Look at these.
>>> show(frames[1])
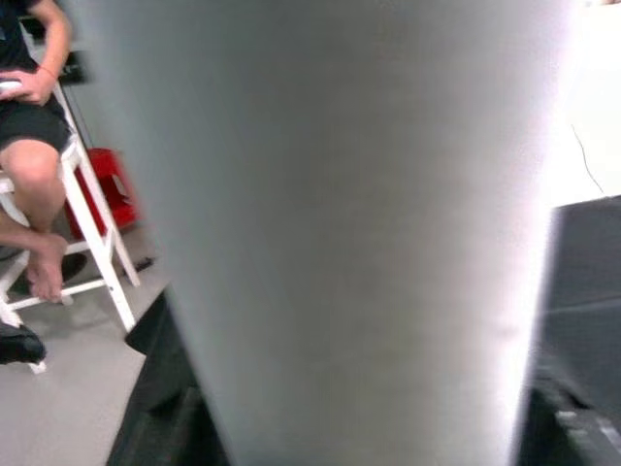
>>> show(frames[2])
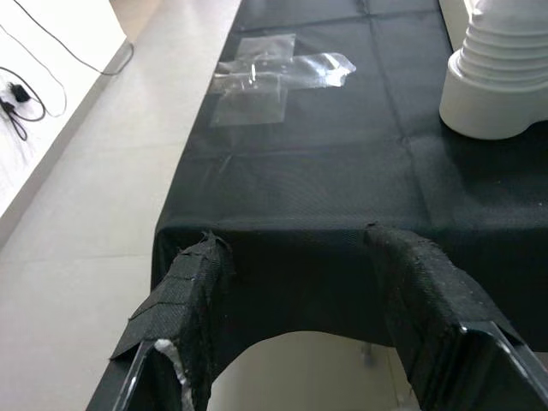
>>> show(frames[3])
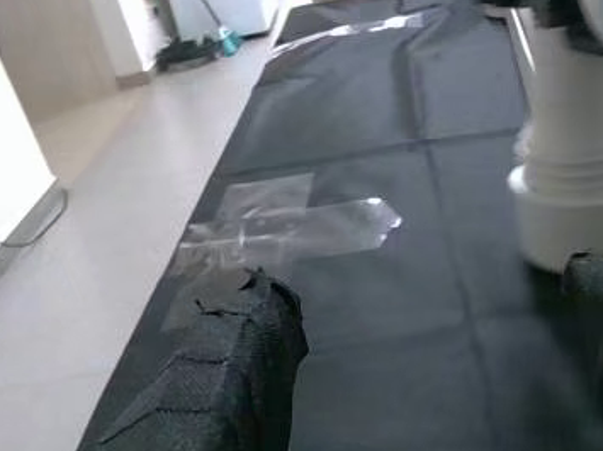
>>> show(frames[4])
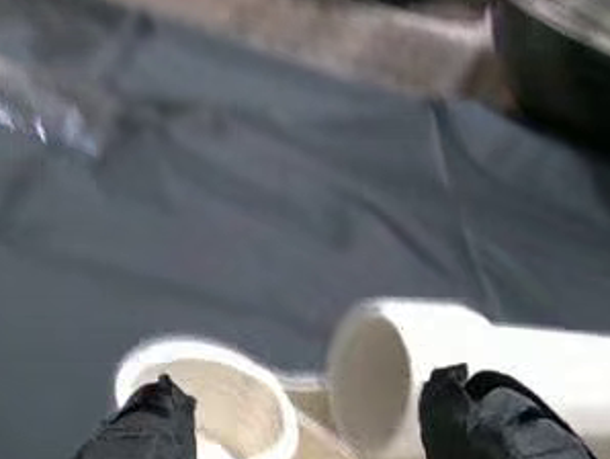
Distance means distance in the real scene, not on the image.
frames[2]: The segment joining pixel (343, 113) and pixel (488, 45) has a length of 93 millimetres.
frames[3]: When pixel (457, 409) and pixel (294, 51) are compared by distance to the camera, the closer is pixel (457, 409).
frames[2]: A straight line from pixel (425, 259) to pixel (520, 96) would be 163 millimetres long.
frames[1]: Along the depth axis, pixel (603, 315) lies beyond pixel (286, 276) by 210 millimetres.
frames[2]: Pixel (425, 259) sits 75 millimetres from the camera.
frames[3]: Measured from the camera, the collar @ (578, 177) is 266 millimetres away.
